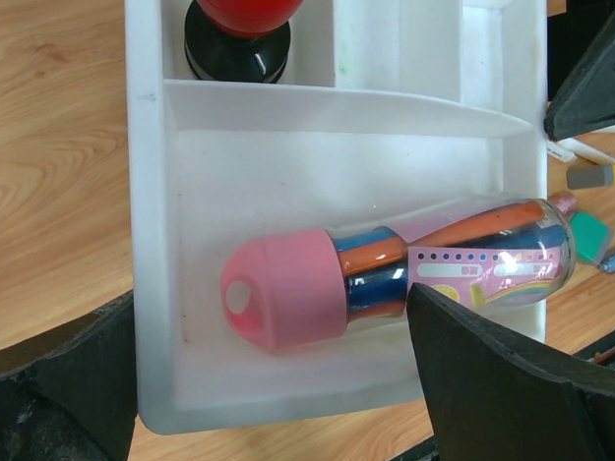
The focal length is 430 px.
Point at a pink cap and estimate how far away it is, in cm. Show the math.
Pixel: (285, 264)
Edges: (272, 236), (293, 345)
Size in pixels = √((293 − 272)² + (345 − 236)²) = 111 px
Actual size ≈ 3.7 cm
Distance = focal length × actual size / size in pixels = 430 × 3.7 / 111 = 14.3 cm
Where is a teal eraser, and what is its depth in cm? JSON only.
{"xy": [592, 233], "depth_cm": 43.9}
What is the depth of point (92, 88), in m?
0.353
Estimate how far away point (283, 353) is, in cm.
15.2
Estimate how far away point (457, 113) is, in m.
0.166
